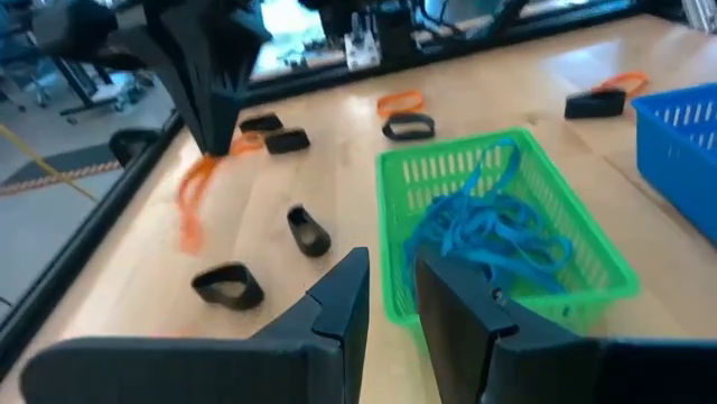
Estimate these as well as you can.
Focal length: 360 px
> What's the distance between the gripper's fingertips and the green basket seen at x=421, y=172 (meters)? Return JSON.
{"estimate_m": 0.185}
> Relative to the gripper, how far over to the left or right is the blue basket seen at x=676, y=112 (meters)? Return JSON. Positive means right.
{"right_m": 0.220}
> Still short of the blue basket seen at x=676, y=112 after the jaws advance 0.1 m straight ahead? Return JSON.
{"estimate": true}
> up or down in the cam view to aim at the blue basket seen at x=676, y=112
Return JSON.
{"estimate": "up"}
